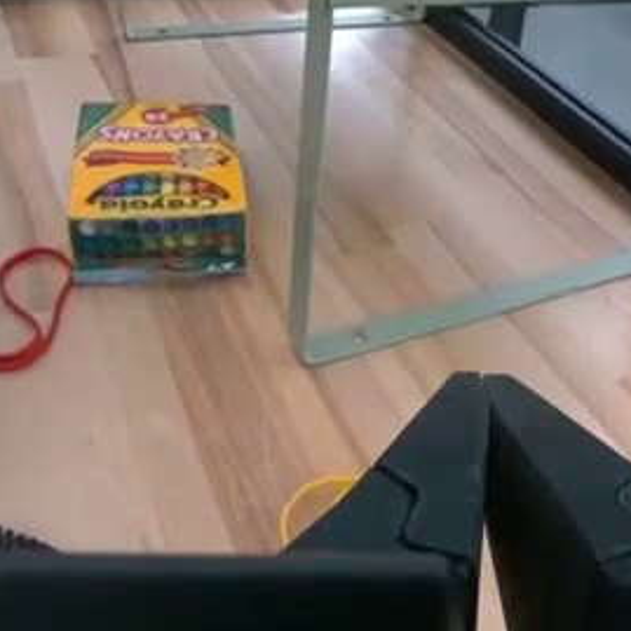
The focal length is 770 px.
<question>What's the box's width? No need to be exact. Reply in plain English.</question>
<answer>7 cm</answer>
